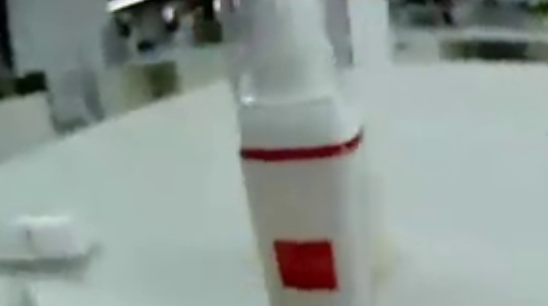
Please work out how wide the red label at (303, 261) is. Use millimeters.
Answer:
14 millimeters
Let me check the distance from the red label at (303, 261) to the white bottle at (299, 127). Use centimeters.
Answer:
3.3 centimeters
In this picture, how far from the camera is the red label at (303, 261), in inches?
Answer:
3.8 inches
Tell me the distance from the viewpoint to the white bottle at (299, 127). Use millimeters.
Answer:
84 millimeters
